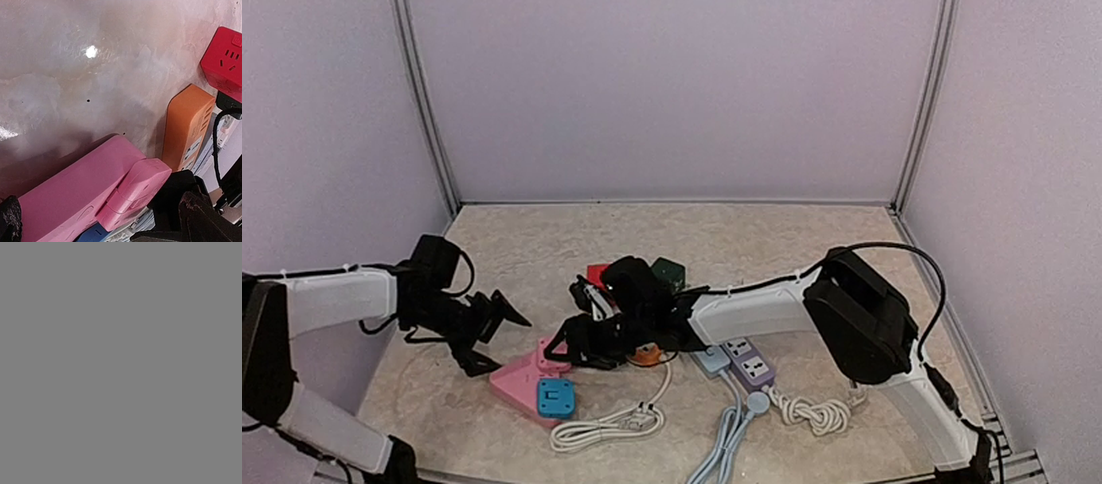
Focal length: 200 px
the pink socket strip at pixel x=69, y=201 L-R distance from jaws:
2 cm left
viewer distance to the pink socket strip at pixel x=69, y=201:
11 cm
